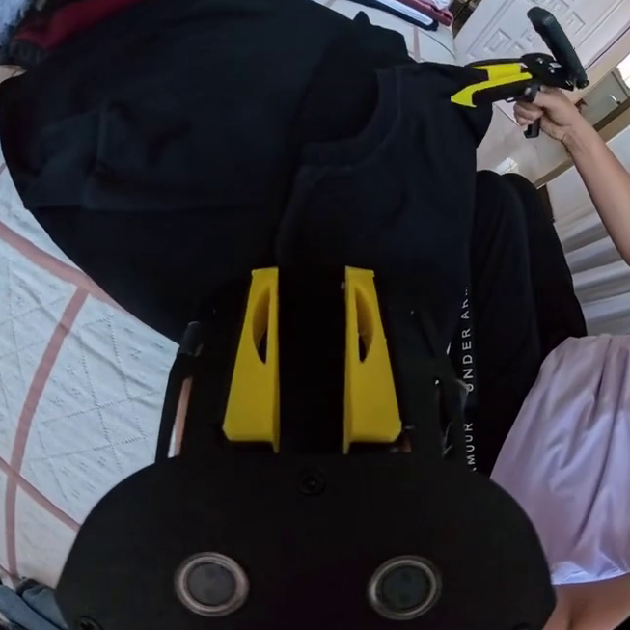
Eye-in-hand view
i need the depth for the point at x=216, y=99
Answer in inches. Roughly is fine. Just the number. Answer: 7
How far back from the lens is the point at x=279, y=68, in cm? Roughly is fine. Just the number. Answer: 21
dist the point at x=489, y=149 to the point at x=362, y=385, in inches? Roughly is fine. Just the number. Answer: 78
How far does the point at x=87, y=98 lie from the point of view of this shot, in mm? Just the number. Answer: 135
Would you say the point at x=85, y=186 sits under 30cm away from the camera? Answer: Yes.
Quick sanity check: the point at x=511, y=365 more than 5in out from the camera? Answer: Yes.
